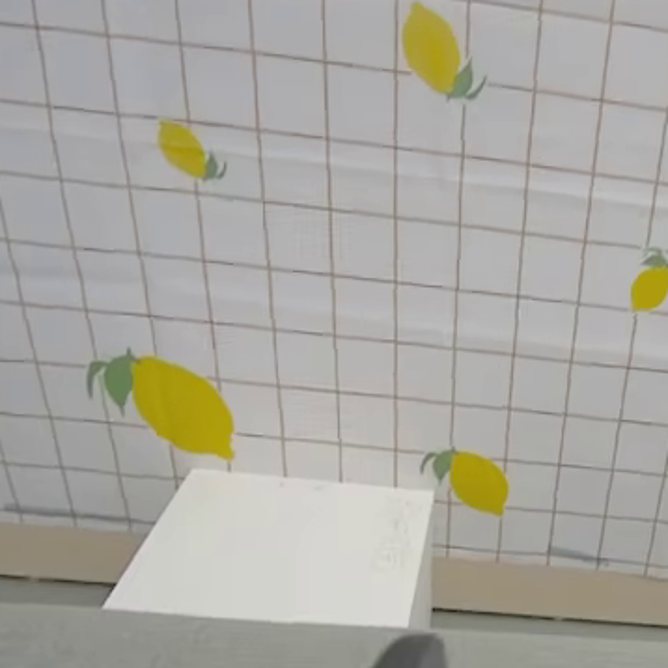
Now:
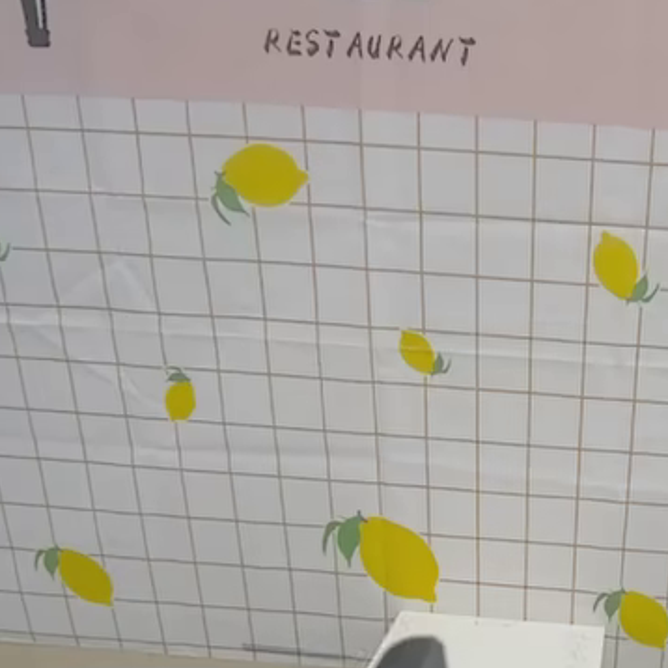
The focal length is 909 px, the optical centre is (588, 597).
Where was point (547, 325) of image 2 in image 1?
[347, 122]
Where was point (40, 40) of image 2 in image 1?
out of view
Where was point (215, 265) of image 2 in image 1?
out of view
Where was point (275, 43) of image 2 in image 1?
out of view
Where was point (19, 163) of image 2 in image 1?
out of view
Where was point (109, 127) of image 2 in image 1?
out of view
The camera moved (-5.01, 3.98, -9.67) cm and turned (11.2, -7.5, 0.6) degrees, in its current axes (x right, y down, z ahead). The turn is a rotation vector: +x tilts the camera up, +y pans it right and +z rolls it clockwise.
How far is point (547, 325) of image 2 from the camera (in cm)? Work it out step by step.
Match in image 1: (347, 122)
Lens distortion: small
With the camera's turn undone = (347, 122) rotated by (-11.2, 7.5, -0.6) degrees = (481, 340)
Disparity in x = 481 - 547 = -66 px
Pixels from centre = 481 - 588 = -107 px
Depth = (focal length * move right - pixels from centre * move ahead) / disparity = (909 * (-5.01) - (-107) * (-9.67)) / (-66) = (-4554.09 - 1034.69) / (-66) = -5588.78 / (-66) = 84.7 cm
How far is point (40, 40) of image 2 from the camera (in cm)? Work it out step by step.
Match in image 1: out of view, so can't triangulate
Depth by eye: about 75.3 cm
